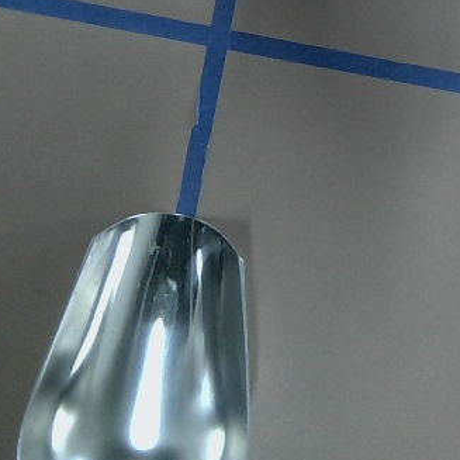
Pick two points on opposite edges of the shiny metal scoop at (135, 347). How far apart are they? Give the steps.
Actual size ≈ 8.9 cm
Endpoints: (49, 347), (246, 347)
Size in the image = 246 - 49 = 197 px
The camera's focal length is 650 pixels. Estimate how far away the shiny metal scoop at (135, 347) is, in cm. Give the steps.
Distance = focal length * actual size / size in the image = 650 * 8.9 / 197 = 29.4 cm
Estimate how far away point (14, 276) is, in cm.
31.5
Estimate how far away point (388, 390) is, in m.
0.325
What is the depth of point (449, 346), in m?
0.327
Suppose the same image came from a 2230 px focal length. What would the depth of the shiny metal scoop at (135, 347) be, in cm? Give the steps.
Distance = focal length * actual size / size in the image = 2230 * 8.9 / 197 = 100.7 cm
